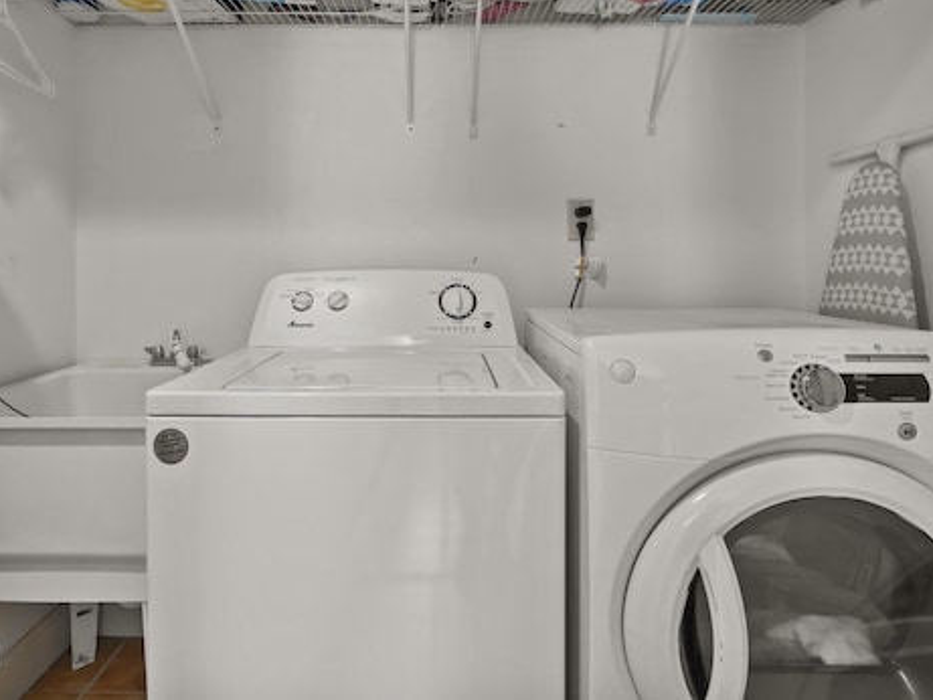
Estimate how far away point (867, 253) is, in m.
1.435
